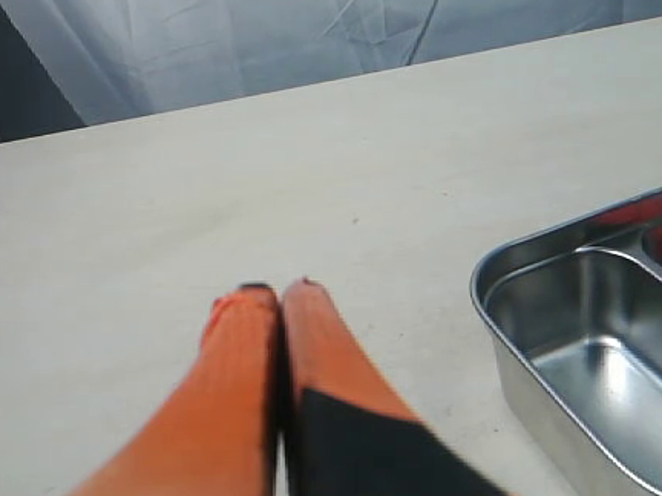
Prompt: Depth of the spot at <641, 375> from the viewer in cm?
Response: 34.4 cm.

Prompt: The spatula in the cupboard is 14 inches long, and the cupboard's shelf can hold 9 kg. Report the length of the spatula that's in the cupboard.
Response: The spatula is 14 inches long.

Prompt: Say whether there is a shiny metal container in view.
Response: Yes, there is

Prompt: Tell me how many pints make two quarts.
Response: Four pints

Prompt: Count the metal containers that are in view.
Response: One

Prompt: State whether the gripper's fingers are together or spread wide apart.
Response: Together

